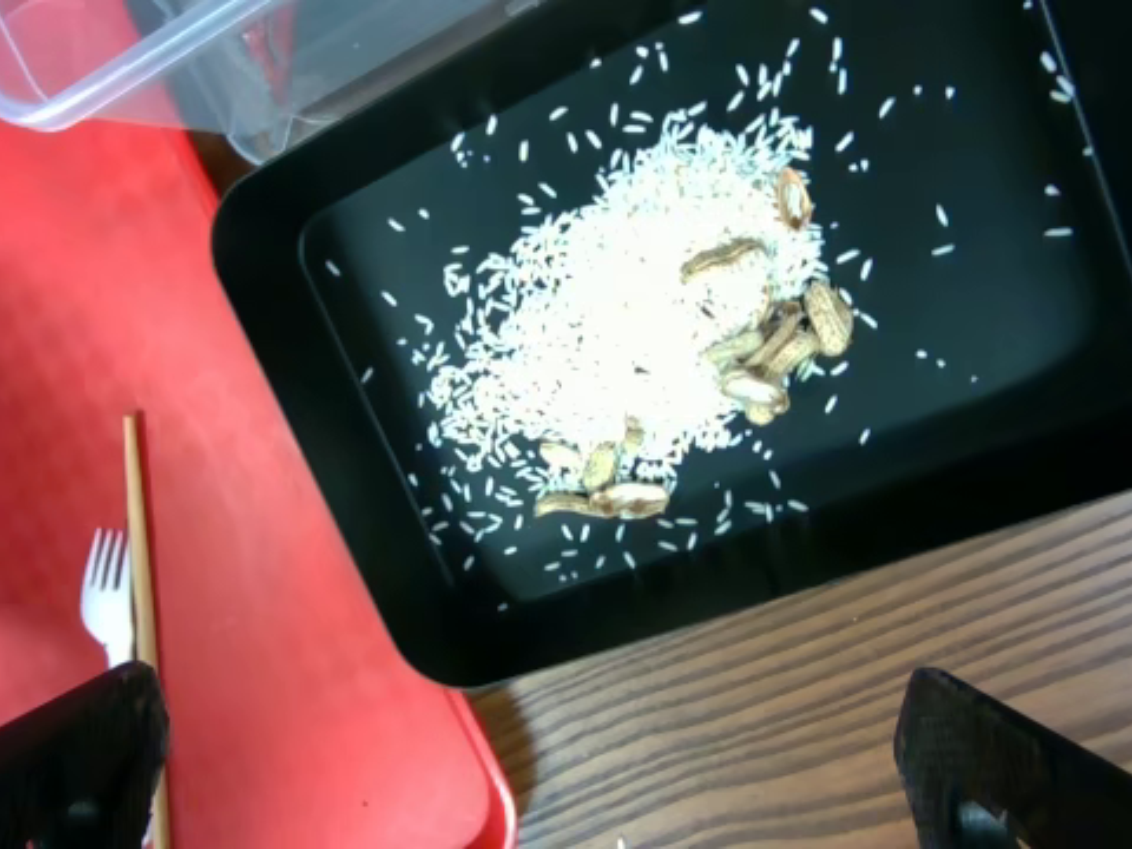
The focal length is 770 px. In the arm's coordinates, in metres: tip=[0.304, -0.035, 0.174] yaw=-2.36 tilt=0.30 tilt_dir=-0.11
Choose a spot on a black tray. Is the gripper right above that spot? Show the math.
Black tray: pixel (1100, 376)
Spot straight below the gripper: (632, 423)
Error right in the image ~ 0.144 m
Error up in the image ~ 0.020 m
Image right, in the arm's axes = (cos(yaw), sin(yaw)) = (cos(-2.36), sin(-2.36)) = (-0.710, -0.704)
Image up, in the arm's axes = (-sin(yaw), cos(yaw)) = (0.704, -0.710)
Move = error right * image right + error up * image up = 0.144 * (-0.710, -0.704) + 0.020 * (0.704, -0.710) = (-0.088, -0.116) m
Goal = tip + move = (0.304, -0.035) + (-0.088, -0.116) = (0.216, -0.151) m
Distance to move = sqrt((-0.088)**2 + (-0.116)**2) = 0.146 m
Lined up (within 0.02 m)? 0.146 >= 0.02, so no
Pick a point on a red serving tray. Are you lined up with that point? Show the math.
Red serving tray: pixel (5, 307)
Spot straight below the gripper: (632, 423)
Error right in the image ~ -0.262 m
Error up in the image ~ 0.038 m
Image right, in the arm's axes = (cos(yaw), sin(yaw)) = (cos(-2.36), sin(-2.36)) = (-0.710, -0.704)
Image up, in the arm's axes = (-sin(yaw), cos(yaw)) = (0.704, -0.710)
Move = error right * image right + error up * image up = -0.262 * (-0.710, -0.704) + 0.038 * (0.704, -0.710) = (0.213, 0.157) m
Goal = tip + move = (0.304, -0.035) + (0.213, 0.157) = (0.517, 0.122) m
Distance to move = sqrt(0.213**2 + 0.157**2) = 0.265 m
Lined up (within 0.02 m)? 0.265 >= 0.02, so no
